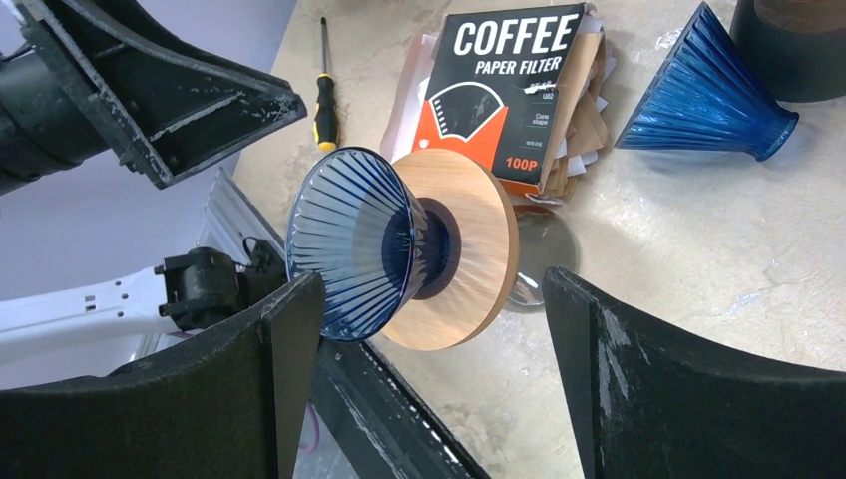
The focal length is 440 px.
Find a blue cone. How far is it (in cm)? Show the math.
Pixel: (709, 110)
Opposite edges: (658, 73), (778, 147)
Apparent span = √((778 − 658)² + (147 − 73)²) = 141 px
Real span ≈ 8.3 cm
Depth = focal length × real span / apparent span = 440 × 8.3 / 141 = 25.9 cm
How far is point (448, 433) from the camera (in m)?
0.41
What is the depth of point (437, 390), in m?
0.42
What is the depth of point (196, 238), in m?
0.78
